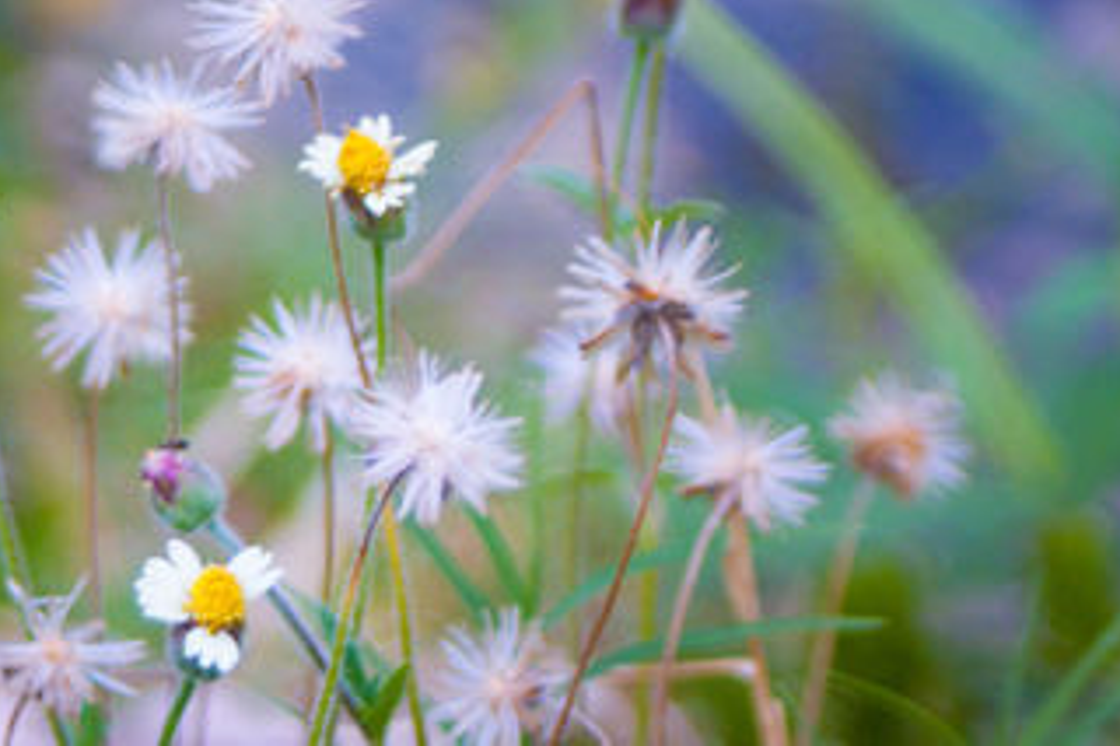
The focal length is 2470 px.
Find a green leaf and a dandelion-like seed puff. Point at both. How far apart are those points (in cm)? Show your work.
Green leaf: pixel (733, 635), depth ~ 30.5 cm
Dandelion-like seed puff: pixel (278, 19), depth ~ 30.2 cm
Gap in the image plane ~ 9.4 cm
Depth gap = 30.5 - 30.2 = 0.3 cm
Total distance = sqrt(gap in the image plane**2 + depth gap**2) = sqrt(9.4**2 + 0.3**2) = 9.4 cm
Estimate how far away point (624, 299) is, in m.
0.287
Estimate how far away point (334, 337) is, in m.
0.309
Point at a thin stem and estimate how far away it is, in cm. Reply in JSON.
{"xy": [330, 236], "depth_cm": 29.8}
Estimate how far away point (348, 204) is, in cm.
29.2
